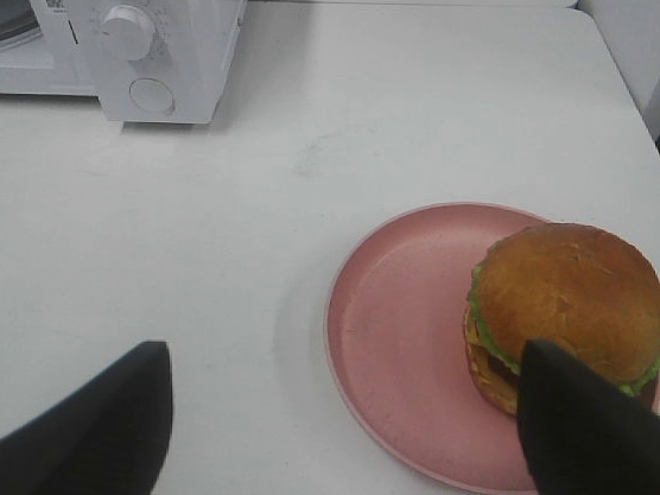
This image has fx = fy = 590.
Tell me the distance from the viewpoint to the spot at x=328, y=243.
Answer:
approximately 44.8 centimetres
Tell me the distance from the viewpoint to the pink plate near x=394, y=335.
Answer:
approximately 38.7 centimetres
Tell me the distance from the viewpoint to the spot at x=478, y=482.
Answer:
approximately 32.8 centimetres
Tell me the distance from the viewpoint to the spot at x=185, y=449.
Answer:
approximately 35.3 centimetres
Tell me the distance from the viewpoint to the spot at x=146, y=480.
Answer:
approximately 10.7 centimetres
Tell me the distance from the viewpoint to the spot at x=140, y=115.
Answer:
approximately 51.4 centimetres
